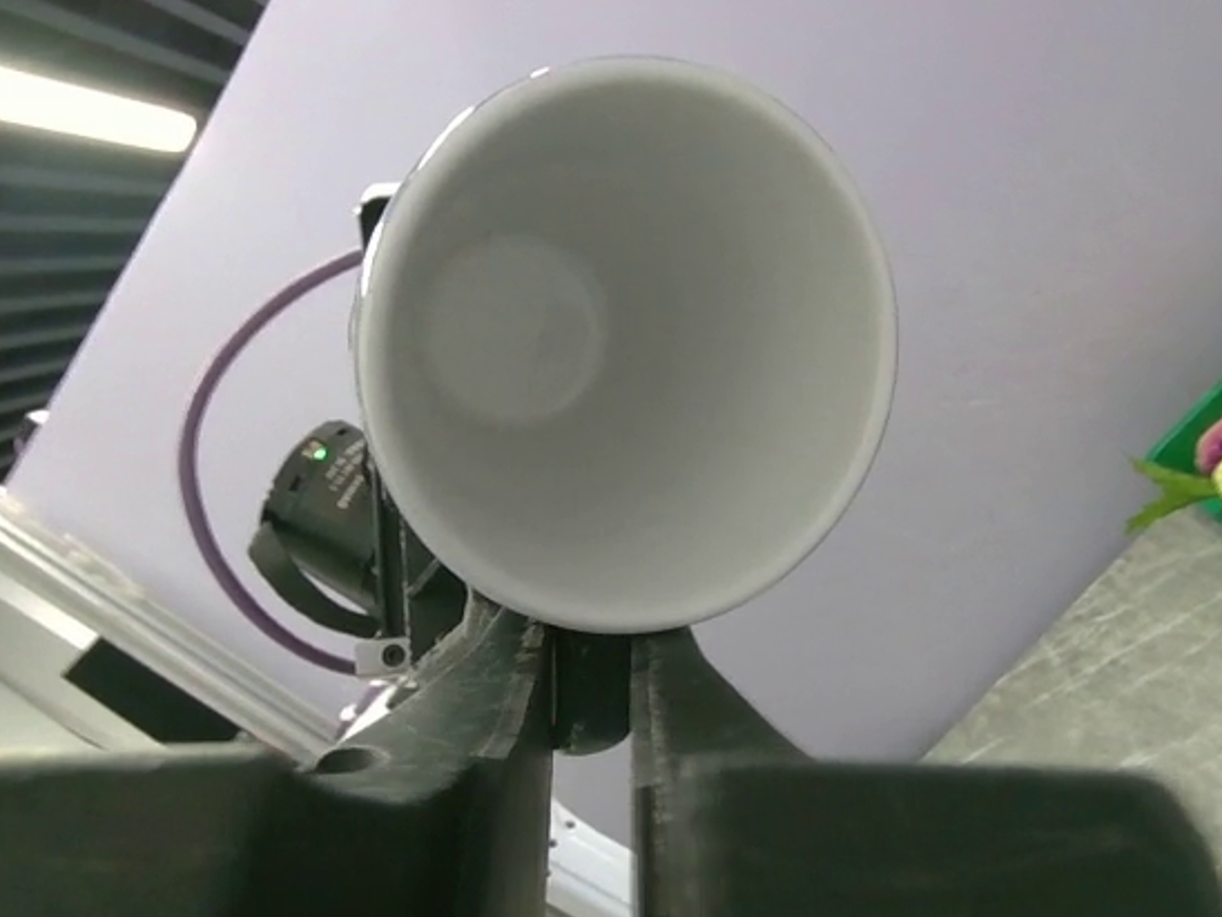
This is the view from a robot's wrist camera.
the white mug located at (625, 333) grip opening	7 centimeters
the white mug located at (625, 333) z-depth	16 centimeters
